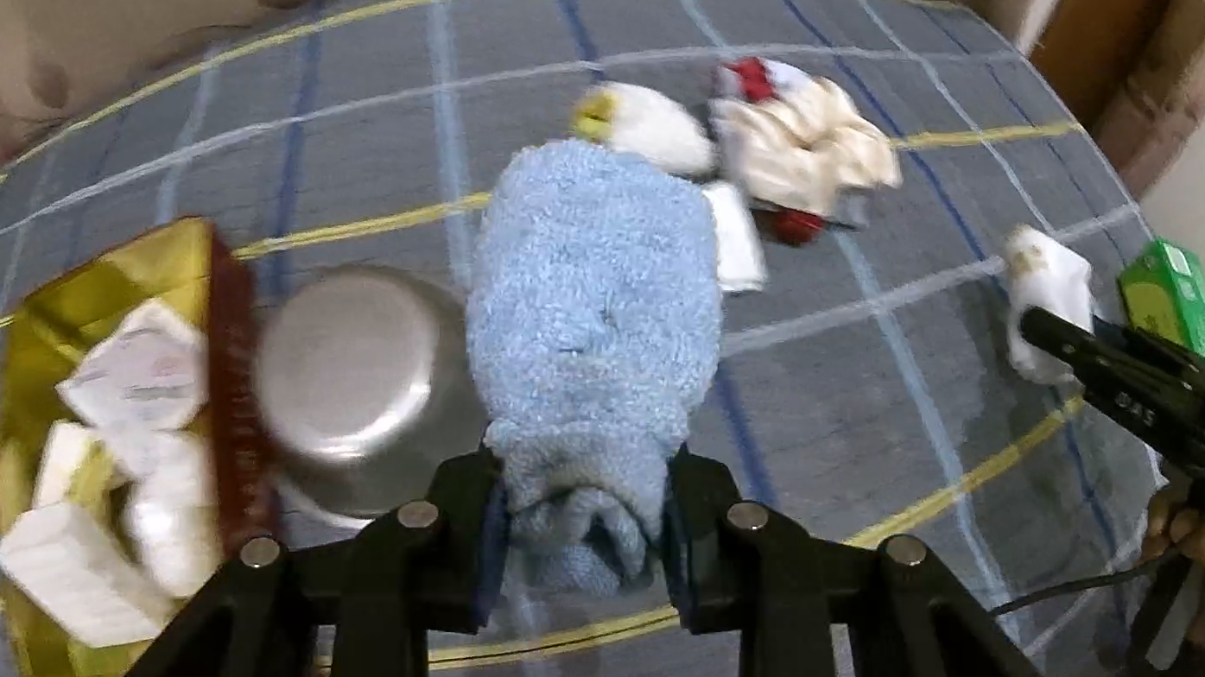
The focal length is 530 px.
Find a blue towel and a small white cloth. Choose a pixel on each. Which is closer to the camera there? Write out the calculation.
Blue towel: pixel (592, 316), depth ≈ 11.5 cm
Small white cloth: pixel (803, 144), depth ≈ 25.3 cm
Compare the depths: 11.5 < 25.3
Closer to the camera: blue towel
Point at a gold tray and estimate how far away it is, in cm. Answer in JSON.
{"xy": [180, 262], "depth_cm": 23.3}
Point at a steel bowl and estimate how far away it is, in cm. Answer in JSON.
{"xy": [362, 375], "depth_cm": 18.6}
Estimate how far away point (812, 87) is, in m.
0.264
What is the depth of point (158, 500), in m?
0.151
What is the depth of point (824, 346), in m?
0.239
